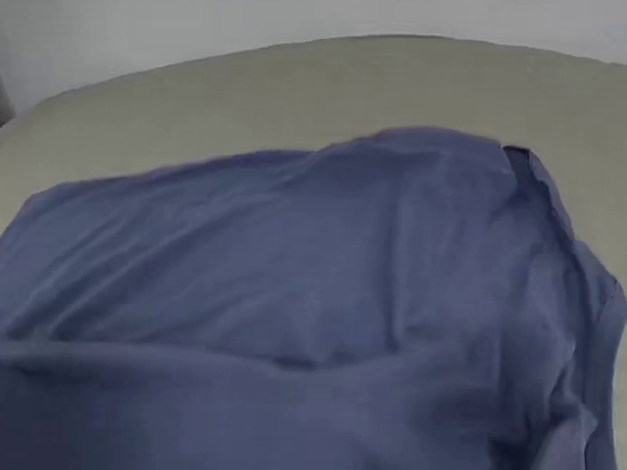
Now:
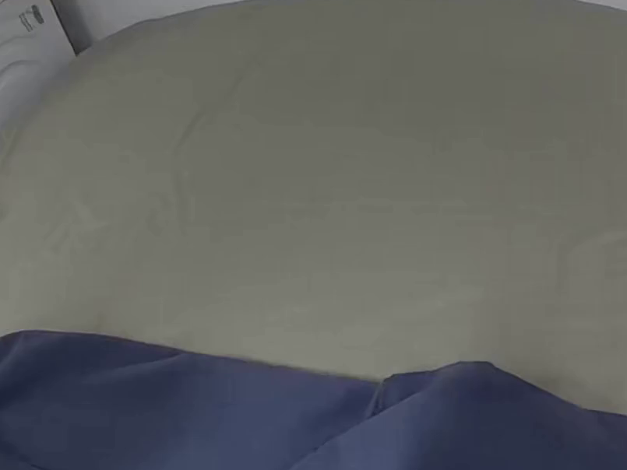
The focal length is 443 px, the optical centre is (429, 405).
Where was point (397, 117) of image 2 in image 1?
[287, 198]
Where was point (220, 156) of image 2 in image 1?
[97, 260]
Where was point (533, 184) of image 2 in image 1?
[444, 270]
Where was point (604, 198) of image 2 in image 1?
[530, 276]
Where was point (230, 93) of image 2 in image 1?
[118, 179]
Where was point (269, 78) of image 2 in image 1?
[160, 159]
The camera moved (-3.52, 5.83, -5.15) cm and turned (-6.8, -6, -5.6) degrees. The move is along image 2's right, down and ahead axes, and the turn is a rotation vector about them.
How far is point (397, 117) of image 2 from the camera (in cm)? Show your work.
Same point in image 1: (287, 198)
Lens distortion: too large to triangulate
Estimated depth ≈ 38.2 cm
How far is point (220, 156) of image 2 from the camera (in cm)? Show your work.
Same point in image 1: (97, 260)
Lens distortion: too large to triangulate
Estimated depth ≈ 37.1 cm
